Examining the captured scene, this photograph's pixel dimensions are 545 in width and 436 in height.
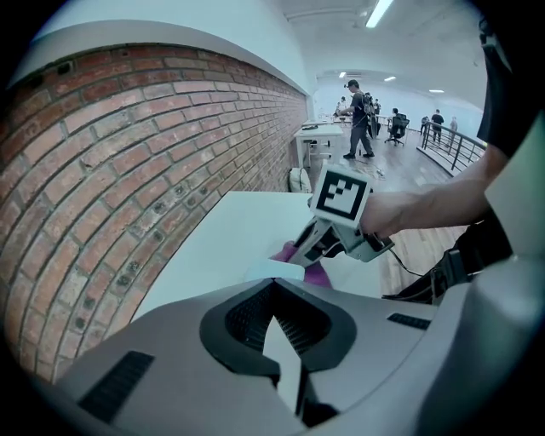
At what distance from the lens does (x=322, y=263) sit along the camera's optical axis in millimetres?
292

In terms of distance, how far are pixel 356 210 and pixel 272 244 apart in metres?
0.27

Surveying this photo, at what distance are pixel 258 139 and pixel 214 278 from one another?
92.6 cm

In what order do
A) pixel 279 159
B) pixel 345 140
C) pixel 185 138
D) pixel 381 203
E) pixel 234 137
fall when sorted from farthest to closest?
pixel 345 140
pixel 279 159
pixel 234 137
pixel 185 138
pixel 381 203

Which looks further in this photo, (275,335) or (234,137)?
(234,137)

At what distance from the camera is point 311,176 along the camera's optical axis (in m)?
2.27

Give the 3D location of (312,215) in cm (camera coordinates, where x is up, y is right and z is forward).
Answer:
(0.6, 13.5, 41.6)

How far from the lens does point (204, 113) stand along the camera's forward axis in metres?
0.43

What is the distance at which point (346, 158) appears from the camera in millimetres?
2692

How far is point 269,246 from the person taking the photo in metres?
0.37

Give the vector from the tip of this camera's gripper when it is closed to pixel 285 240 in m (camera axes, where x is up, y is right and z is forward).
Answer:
(-0.014, 0.034, 0.261)

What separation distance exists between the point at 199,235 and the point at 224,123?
0.55 meters

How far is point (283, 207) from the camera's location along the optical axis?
0.47 meters

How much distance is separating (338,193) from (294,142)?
196.8cm

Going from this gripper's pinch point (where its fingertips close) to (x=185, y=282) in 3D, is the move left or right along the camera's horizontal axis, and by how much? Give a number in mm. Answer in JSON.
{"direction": "left", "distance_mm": 261}

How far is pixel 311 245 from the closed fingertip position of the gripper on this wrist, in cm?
9.2

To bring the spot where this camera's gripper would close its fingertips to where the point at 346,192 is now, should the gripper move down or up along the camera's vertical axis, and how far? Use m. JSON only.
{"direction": "up", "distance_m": 0.084}

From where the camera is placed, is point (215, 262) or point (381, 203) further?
point (215, 262)

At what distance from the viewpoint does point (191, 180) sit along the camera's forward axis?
44.1 centimetres

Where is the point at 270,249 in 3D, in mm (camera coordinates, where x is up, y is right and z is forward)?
(-90, -2, 361)

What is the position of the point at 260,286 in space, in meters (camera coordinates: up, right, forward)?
(-0.053, -0.008, 0.092)

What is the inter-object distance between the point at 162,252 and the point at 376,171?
3.27 metres

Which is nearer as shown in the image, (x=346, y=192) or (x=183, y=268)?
(x=346, y=192)

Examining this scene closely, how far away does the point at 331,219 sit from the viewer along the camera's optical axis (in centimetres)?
15.1

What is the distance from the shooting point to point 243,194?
1.927 ft

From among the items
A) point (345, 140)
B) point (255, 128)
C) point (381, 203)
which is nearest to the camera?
point (381, 203)

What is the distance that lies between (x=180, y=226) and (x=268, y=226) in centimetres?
32.3
